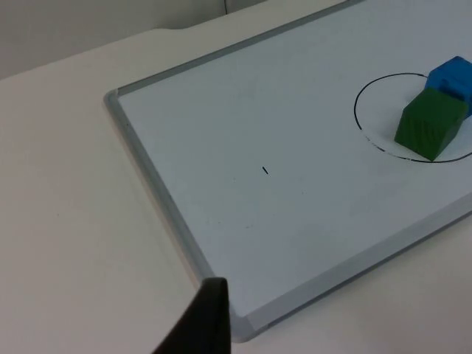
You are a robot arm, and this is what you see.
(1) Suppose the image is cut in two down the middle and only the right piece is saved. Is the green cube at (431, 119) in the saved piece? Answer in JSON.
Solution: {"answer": "yes"}
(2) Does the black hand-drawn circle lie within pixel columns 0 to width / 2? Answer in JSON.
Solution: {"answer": "no"}
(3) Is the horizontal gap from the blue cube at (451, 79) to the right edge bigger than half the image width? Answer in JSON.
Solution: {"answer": "no"}
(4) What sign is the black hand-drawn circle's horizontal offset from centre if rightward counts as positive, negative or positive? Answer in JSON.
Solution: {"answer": "positive"}
